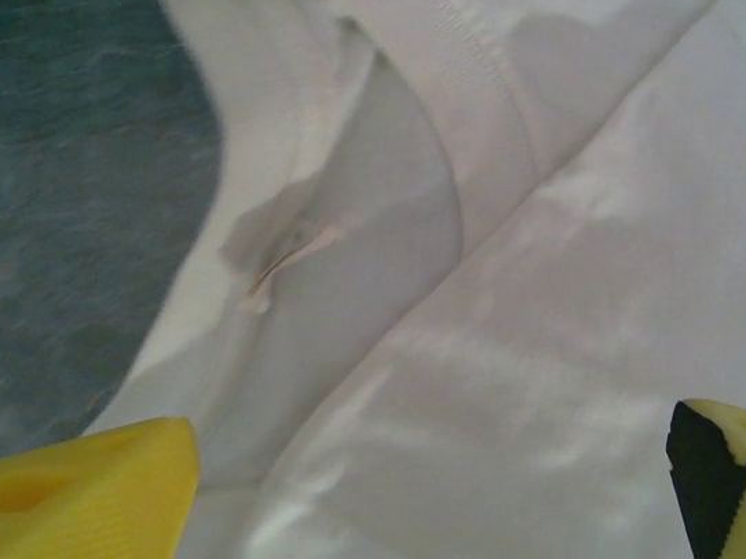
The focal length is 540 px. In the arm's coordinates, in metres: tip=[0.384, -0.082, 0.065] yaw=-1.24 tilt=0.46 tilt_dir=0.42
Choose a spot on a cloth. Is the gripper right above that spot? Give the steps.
Cloth: pixel (544, 190)
Going straight down, the gripper lands at: (441, 357)
Error right in the image ≈ 0.028 m
Error up in the image ≈ 0.045 m
Image right, in the arm's axes = (cos(yaw), sin(yaw)) = (cos(-1.24), sin(-1.24)) = (0.325, -0.946)
Image up, in the arm's axes = (-sin(yaw), cos(yaw)) = (0.946, 0.325)
Move = error right * image right + error up * image up = 0.028 * (0.325, -0.946) + 0.045 * (0.946, 0.325) = (0.052, -0.012) m
Target = tip + move = (0.384, -0.082) + (0.052, -0.012) = (0.436, -0.094) m
Length of the move = sqrt(0.052^2 + (-0.012)^2) = 0.053 m
Lined up (within 0.02 m)? 0.053 >= 0.02, so no
